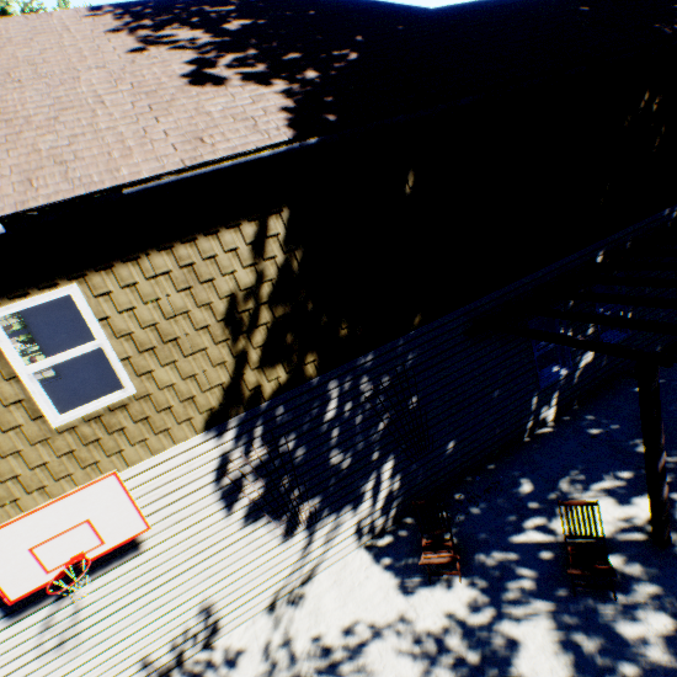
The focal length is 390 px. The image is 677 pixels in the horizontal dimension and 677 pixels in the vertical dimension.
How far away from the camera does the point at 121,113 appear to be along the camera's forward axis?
5933 millimetres

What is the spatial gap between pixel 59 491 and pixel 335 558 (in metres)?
4.59

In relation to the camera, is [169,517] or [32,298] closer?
[32,298]

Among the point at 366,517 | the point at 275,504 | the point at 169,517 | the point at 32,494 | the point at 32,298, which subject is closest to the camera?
the point at 32,298

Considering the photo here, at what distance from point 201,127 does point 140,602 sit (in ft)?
23.3

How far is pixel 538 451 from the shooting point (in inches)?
321

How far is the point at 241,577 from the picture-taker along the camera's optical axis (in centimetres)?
665

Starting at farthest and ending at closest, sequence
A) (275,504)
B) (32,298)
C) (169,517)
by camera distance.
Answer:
(275,504)
(169,517)
(32,298)

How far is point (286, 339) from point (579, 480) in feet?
19.6

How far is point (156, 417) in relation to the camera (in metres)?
5.73

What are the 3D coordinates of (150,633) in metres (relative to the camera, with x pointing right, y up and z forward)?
(-2.91, -4.61, 6.23)

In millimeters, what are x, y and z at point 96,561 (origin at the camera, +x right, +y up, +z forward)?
(-3446, -3207, 5764)

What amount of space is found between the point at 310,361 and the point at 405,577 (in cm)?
397

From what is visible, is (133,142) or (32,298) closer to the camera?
(32,298)

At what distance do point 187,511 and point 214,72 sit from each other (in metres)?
7.21

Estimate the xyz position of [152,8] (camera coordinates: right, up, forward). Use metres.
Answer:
(-4.03, 7.16, 8.79)

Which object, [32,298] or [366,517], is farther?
[366,517]

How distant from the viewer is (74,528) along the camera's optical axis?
5.34m

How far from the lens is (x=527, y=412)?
8519 millimetres

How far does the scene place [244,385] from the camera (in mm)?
6112

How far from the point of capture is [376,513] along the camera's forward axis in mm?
7453

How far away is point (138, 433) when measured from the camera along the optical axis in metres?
5.68

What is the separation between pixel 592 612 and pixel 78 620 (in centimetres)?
720
